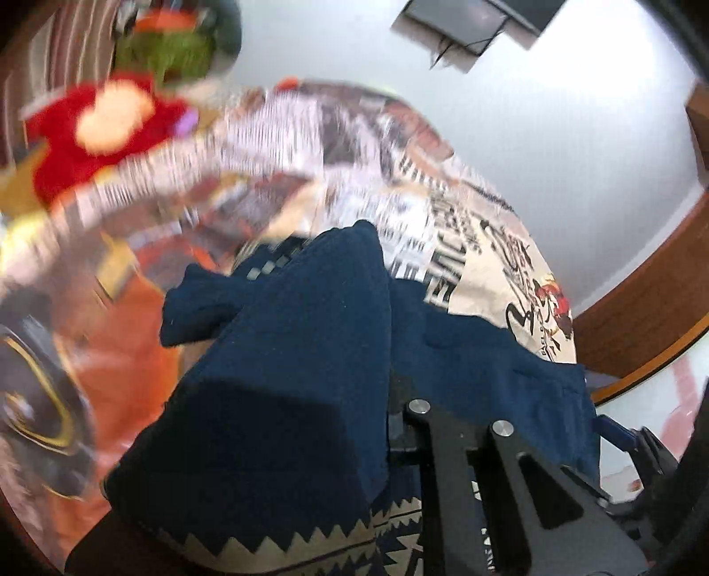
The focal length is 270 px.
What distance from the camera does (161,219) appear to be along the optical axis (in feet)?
0.69

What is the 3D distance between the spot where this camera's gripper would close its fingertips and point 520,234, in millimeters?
560

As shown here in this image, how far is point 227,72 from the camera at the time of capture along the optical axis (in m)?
1.01

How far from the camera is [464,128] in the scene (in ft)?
3.63

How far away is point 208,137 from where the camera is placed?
11.86 inches

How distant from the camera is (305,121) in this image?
0.41 meters

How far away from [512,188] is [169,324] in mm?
1599

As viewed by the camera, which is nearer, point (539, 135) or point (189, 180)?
point (189, 180)

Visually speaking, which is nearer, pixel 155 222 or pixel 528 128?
pixel 155 222

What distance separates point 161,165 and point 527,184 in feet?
5.21

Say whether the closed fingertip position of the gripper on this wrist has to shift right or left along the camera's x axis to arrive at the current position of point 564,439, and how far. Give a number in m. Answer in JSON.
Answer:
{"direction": "right", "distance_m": 0.199}

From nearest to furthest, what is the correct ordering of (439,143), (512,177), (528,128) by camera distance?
(439,143)
(528,128)
(512,177)

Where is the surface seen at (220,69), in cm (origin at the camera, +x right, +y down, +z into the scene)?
(-74.6, -118.2, 100.0)

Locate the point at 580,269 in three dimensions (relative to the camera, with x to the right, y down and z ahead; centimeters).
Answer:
(165.1, -11.3, 149.4)

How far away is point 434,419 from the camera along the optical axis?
0.229ft

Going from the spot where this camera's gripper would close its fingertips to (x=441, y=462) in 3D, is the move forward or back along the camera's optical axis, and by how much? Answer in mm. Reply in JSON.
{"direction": "back", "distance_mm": 78}

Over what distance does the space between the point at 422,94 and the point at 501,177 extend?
0.61m

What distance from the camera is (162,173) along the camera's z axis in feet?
0.77

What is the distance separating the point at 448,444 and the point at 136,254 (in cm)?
25.3

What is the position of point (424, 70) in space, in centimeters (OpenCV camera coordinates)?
(31.6, -98.4, 93.4)

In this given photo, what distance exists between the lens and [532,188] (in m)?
1.23

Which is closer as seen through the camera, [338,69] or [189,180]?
[189,180]

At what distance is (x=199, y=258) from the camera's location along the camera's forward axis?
208mm

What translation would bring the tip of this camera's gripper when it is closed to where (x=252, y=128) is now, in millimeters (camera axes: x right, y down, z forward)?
(-166, -285, 232)

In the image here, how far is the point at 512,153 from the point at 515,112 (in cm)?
23.2

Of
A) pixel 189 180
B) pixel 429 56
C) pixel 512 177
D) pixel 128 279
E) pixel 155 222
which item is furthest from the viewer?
pixel 512 177

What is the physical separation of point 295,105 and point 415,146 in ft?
0.85
